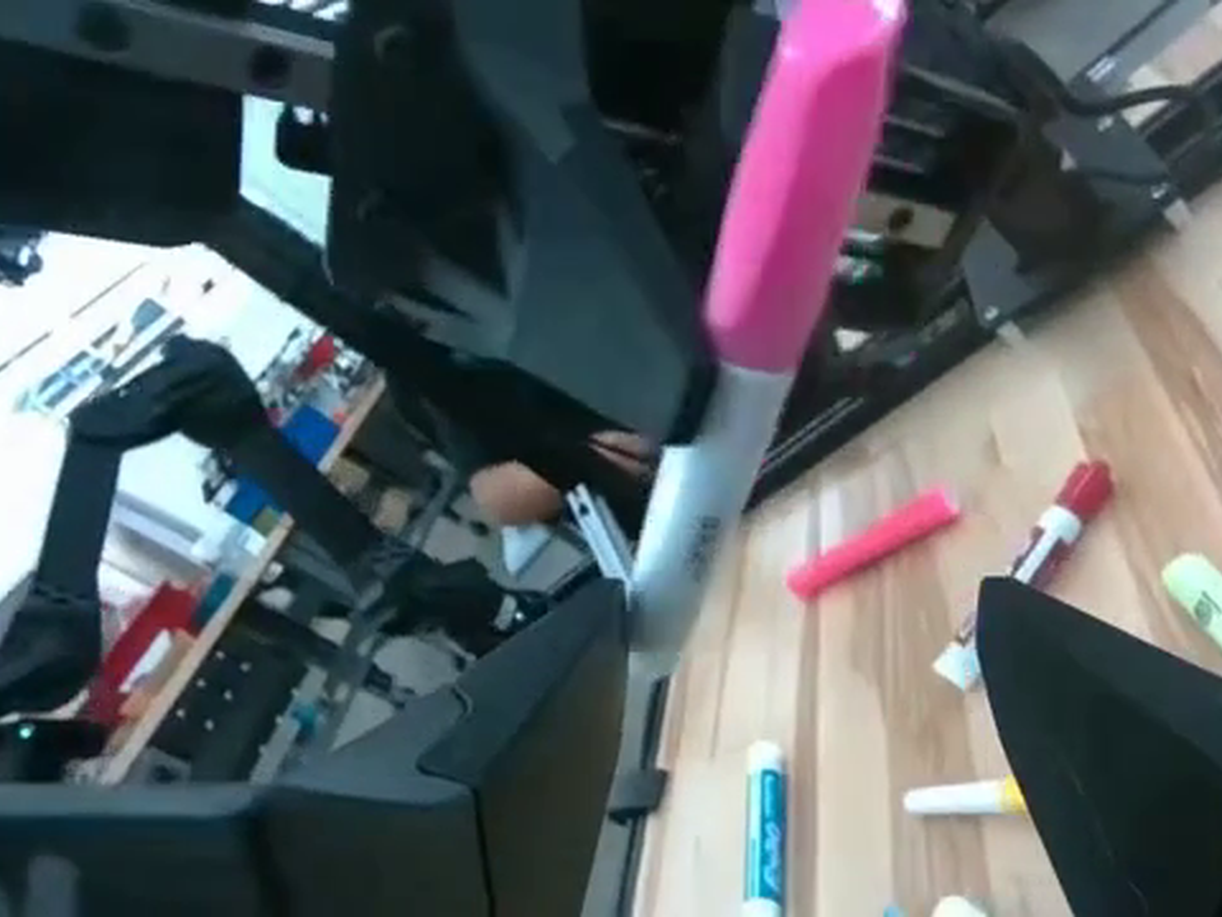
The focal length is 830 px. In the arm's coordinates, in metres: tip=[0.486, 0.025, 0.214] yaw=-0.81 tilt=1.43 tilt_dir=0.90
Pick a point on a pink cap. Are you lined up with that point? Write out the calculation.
Pink cap: pixel (803, 166)
Spot straight below the gripper: (802, 605)
Error right in the image ~ 0.037 m
Error up in the image ~ 0.001 m
Image right, in the arm's axes = (cos(yaw), sin(yaw)) = (cos(-0.81), sin(-0.81)) = (0.689, -0.724)
Image up, in the arm's axes = (-sin(yaw), cos(yaw)) = (0.724, 0.689)
Move = error right * image right + error up * image up = 0.037 * (0.689, -0.724) + 0.001 * (0.724, 0.689) = (0.026, -0.026) m
Target = tip + move = (0.486, 0.025) + (0.026, -0.026) = (0.512, -0.001) m
Length of the move = sqrt(0.026**2 + (-0.026)**2) = 0.037 m
Lined up (within 0.02 m)? 0.037 >= 0.02, so no
